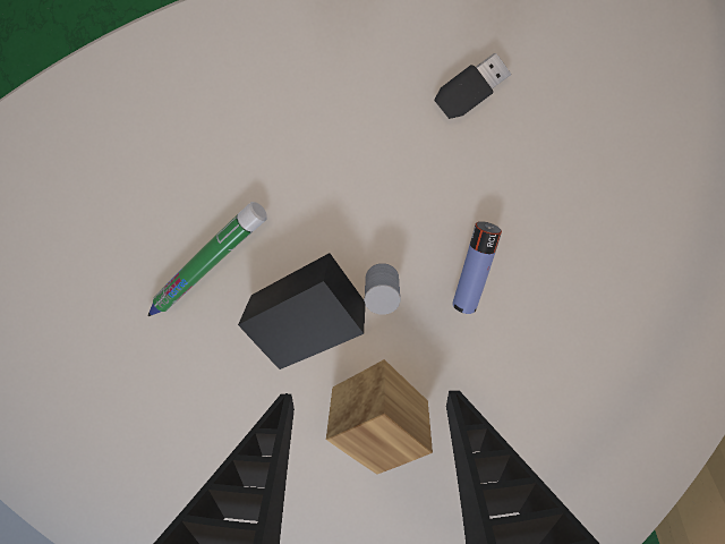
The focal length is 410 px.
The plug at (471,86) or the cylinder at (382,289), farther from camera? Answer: the cylinder
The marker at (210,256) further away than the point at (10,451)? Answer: nope
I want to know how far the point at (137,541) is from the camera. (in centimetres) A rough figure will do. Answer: 52 centimetres
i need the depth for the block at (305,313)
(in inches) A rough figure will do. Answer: 8 inches
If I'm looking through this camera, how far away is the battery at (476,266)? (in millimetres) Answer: 208 millimetres
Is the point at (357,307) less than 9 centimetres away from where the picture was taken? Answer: nope
